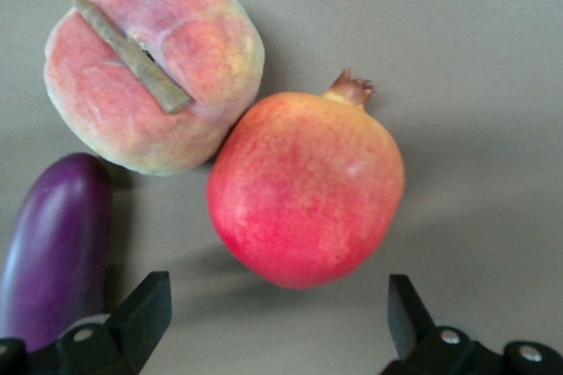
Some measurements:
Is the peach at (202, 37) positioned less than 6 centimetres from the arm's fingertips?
nope
